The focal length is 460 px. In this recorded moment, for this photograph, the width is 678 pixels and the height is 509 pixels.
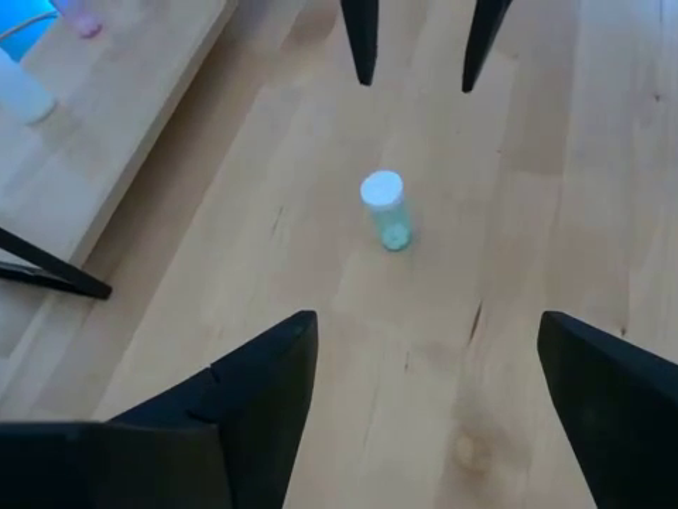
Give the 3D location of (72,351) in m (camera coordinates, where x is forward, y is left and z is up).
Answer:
(0.357, 0.196, -0.072)

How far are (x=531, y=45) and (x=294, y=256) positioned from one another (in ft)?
0.930

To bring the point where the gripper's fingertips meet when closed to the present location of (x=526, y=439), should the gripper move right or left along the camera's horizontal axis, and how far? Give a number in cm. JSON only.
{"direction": "right", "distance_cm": 8.5}

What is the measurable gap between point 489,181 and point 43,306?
1.192 feet

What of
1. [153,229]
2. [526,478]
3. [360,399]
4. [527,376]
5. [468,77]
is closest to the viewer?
[468,77]

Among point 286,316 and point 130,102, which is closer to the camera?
point 286,316

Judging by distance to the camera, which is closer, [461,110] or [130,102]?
[461,110]

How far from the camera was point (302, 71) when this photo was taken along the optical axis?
0.450 m

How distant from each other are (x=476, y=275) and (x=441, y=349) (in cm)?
5.8

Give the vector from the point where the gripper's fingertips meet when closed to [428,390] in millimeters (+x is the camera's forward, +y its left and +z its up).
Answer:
(168, -34, -63)

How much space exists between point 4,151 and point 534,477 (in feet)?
1.574

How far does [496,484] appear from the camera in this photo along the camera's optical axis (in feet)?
0.792

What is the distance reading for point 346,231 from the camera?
1.139ft

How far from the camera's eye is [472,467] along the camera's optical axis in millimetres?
249

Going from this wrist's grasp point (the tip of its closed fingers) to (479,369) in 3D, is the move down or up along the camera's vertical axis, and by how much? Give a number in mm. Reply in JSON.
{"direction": "down", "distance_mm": 51}

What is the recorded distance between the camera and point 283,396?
8.5cm

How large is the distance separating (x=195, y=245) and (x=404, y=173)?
0.176 metres

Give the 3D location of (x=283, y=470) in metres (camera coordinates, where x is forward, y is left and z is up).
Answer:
(0.087, 0.010, -0.041)

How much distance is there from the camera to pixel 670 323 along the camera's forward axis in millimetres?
256

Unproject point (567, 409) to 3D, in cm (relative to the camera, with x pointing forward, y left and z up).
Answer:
(8.8, -4.6, -3.1)

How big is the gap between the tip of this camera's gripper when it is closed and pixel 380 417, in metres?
0.186

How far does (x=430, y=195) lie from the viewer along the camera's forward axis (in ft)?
1.129

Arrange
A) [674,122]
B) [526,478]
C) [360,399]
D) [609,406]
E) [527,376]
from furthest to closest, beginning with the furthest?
[674,122] → [360,399] → [527,376] → [526,478] → [609,406]

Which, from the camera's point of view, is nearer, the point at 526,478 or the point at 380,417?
the point at 526,478

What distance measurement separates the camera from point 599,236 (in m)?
0.294

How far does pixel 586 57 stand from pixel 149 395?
43.6cm

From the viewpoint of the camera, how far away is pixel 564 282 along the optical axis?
28.5cm
